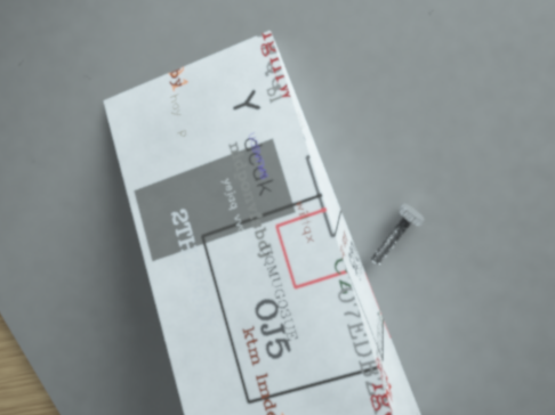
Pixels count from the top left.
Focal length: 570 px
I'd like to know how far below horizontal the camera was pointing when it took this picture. 70 degrees
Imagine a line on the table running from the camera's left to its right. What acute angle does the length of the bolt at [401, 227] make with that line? 57 degrees
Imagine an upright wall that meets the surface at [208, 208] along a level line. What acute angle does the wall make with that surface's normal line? 21 degrees
